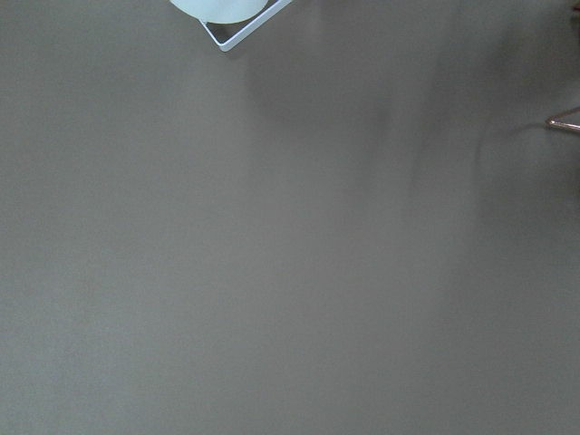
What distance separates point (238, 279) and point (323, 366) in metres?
0.102

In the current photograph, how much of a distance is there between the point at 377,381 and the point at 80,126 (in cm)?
32.7

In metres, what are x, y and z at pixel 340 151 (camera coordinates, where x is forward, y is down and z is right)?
(0.341, -0.055, 0.040)

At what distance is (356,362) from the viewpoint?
35.3 centimetres

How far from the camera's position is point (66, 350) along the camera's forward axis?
0.365 metres

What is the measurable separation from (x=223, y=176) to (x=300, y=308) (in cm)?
12.7

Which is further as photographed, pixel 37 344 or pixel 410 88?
pixel 37 344

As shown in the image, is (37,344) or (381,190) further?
(37,344)

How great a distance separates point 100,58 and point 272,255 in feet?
0.703

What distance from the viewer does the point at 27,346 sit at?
0.366 meters

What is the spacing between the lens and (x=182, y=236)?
35.2 centimetres

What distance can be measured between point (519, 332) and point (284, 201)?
22.1 centimetres

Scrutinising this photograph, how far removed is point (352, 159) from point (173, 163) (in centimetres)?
14.7

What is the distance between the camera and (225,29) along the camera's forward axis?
0.337 metres

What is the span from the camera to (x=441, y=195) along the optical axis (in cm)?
34.0

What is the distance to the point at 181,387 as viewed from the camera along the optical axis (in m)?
0.362

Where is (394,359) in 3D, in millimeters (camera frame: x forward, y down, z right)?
(351, 116, 87)

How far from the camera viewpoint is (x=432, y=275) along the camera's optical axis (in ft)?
1.131

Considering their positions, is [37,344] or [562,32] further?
[37,344]

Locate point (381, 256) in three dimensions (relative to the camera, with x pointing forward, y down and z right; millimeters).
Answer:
(346, 30, 75)

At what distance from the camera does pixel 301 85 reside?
339 mm
